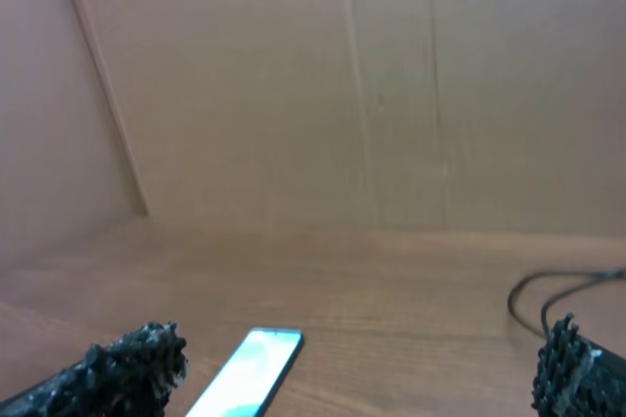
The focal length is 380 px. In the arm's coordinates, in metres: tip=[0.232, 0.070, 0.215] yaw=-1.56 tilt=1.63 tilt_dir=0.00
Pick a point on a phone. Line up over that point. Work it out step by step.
Phone: at (241, 389)
Spot straight below the gripper: below the picture
Error right in the picture ≈ -0.158 m
Error up in the picture ≈ 0.213 m
Picture right, in the arm's axes = (cos(yaw), sin(yaw)) = (cos(-1.56), sin(-1.56)) = (0.011, -1.000)
Picture up, in the arm's axes = (-sin(yaw), cos(yaw)) = (1.000, 0.011)
Move = error right × picture right + error up × picture up = -0.158 × (0.011, -1.000) + 0.213 × (1.000, 0.011) = (0.211, 0.160) m
New position = tip + move = (0.232, 0.070) + (0.211, 0.160) = (0.443, 0.230) m
Distance to move = √(0.211² + 0.160²) = 0.265 m
Lined up to begin with (within 0.02 m)? 0.265 ≥ 0.02, so no
